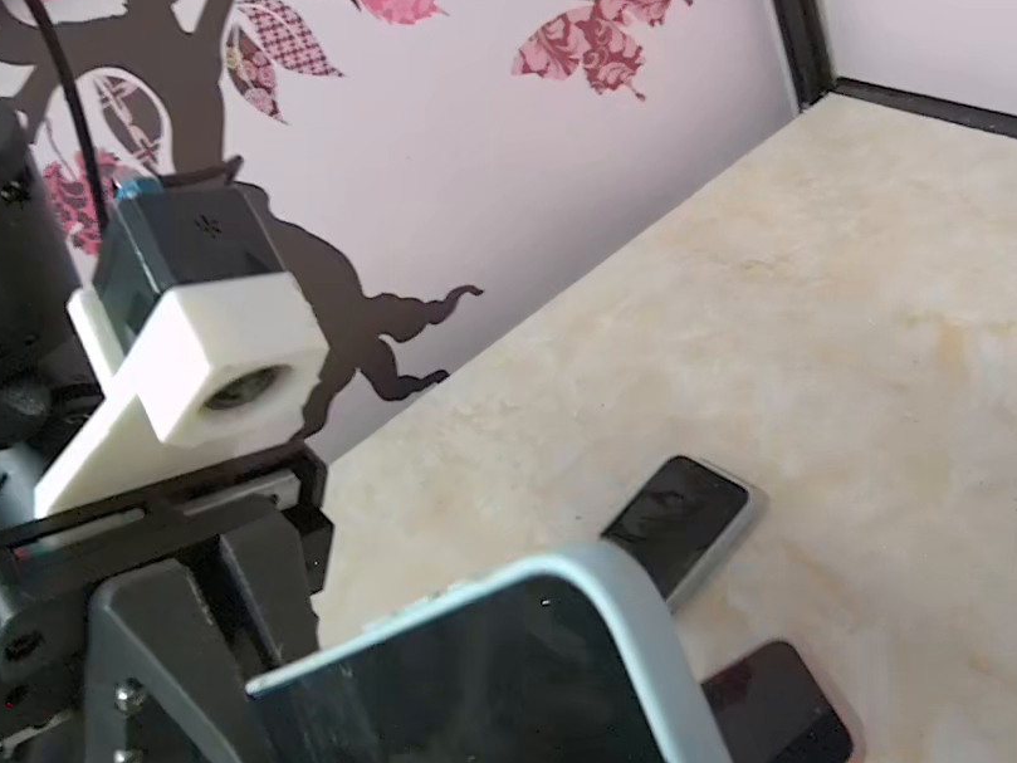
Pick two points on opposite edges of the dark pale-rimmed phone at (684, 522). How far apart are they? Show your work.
Real size ≈ 7.3 cm
Edges: (643, 483), (724, 559)
Size in pixels = √((724 − 643)² + (559 − 483)²) = 111 px
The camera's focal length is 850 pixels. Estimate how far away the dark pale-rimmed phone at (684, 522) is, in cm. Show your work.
Depth = focal length × real size ÷ size in pixels = 850 × 7.3 ÷ 111 = 55.9 cm
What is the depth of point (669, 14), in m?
0.803
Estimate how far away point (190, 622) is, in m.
0.200
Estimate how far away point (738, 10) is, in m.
0.832
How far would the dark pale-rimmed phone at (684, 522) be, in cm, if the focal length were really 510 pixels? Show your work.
Depth = focal length × real size ÷ size in pixels = 510 × 7.3 ÷ 111 = 33.5 cm
